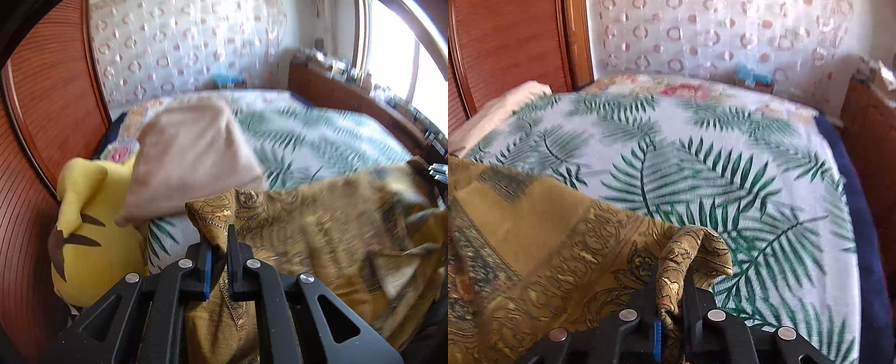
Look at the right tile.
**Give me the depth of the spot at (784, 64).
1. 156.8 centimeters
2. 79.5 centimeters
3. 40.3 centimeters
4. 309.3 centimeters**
1.

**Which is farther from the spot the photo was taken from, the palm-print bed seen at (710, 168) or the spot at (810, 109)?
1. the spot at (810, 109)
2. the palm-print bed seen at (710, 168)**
1.

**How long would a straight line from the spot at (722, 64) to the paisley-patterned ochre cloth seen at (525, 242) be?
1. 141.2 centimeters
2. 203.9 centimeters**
2.

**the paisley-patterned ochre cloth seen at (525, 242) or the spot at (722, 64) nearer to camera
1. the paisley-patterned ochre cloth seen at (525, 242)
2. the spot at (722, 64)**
1.

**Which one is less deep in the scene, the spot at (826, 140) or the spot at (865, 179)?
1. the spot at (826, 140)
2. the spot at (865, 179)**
1.

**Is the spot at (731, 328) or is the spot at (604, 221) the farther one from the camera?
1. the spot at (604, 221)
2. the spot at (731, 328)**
1.

